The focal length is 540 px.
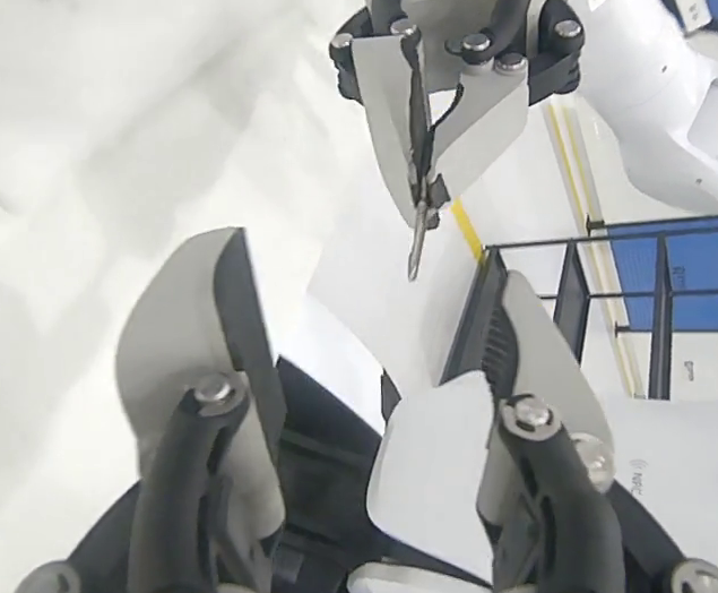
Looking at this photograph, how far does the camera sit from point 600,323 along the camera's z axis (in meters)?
4.567

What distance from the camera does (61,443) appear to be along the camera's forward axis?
0.245m

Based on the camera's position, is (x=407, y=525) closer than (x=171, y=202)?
No

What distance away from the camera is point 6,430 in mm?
225

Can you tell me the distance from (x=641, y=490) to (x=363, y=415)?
0.636 metres

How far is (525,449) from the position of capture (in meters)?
0.085

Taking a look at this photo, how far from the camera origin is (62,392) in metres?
0.245

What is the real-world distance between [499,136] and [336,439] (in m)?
0.794

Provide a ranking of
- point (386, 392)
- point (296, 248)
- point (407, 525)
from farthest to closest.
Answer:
point (386, 392)
point (407, 525)
point (296, 248)

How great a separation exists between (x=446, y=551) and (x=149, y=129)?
39.5 cm

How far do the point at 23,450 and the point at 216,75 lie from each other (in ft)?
0.719

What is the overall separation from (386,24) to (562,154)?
4239 millimetres

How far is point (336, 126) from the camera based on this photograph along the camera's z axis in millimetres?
423

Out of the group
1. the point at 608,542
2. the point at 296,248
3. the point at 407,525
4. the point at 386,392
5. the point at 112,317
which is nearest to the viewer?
the point at 608,542

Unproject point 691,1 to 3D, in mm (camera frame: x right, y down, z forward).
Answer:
(144, -128, 219)

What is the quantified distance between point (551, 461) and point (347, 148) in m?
0.386

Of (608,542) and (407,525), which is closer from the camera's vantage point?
(608,542)

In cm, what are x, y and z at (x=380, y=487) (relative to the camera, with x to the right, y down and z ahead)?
(2.1, 18.0, 51.3)

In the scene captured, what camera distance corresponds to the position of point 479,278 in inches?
96.61

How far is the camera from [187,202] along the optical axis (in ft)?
0.990

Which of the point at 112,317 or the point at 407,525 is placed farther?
the point at 407,525

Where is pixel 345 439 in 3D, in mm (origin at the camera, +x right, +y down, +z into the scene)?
(-22, 242, 923)

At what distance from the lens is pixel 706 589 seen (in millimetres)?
69
